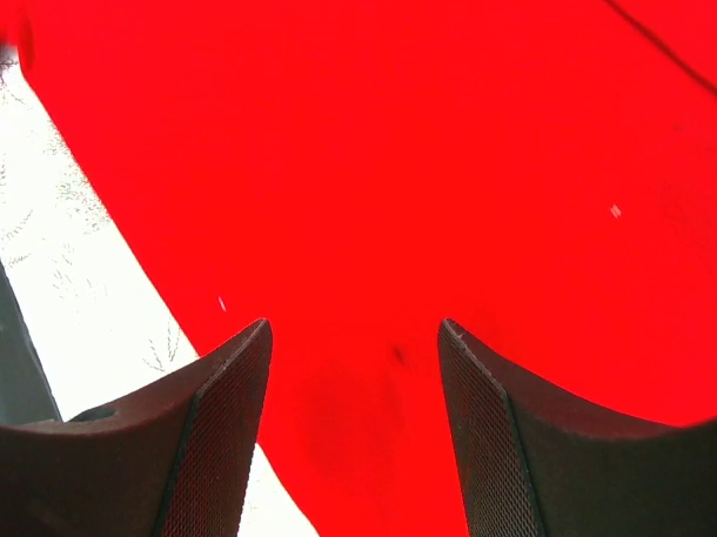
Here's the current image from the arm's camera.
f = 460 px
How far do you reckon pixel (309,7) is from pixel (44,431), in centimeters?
Just about 23.6 cm.

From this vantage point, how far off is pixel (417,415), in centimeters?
I'd estimate 21.8 cm.

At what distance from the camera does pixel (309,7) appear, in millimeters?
About 229 mm.

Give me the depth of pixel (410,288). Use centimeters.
It's 21.8 cm away.

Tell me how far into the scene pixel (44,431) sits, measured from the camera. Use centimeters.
Approximately 4.3 cm.

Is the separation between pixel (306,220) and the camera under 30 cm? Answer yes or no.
yes

